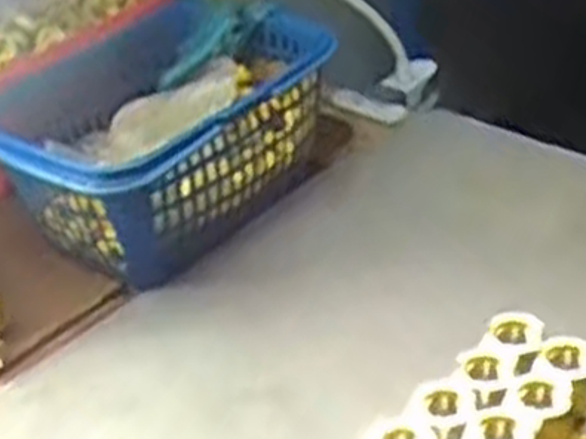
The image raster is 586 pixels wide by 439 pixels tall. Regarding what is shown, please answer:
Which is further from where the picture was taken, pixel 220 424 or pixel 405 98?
pixel 405 98

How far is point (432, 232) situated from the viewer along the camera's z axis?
0.770 meters

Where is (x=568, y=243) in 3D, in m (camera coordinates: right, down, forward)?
(0.186, 0.017, 0.771)

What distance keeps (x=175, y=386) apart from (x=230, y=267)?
0.102 meters

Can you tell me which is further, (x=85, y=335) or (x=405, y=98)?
(x=405, y=98)

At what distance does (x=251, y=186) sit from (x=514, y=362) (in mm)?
274

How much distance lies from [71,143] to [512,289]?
335 millimetres

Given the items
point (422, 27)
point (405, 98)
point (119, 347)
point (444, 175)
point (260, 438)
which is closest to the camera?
point (260, 438)

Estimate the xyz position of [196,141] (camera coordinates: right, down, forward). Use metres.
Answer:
(-0.063, -0.050, 0.729)

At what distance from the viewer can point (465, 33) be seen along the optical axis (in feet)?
4.794

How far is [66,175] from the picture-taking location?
29.03 inches

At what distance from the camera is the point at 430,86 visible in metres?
1.006

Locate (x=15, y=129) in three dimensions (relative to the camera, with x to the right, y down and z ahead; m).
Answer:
(-0.200, -0.065, 0.806)

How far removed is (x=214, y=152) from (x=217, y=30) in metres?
0.165

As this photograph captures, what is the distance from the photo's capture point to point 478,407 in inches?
21.80

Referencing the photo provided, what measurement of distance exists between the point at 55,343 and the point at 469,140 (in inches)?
14.63

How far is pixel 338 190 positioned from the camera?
2.707ft

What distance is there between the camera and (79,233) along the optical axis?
2.629 feet

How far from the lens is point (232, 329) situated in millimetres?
688

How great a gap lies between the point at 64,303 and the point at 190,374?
160 mm

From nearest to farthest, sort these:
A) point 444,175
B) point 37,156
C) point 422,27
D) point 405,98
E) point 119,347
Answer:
point 119,347, point 37,156, point 444,175, point 405,98, point 422,27

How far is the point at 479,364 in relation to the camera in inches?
22.69

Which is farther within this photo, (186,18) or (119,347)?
(186,18)
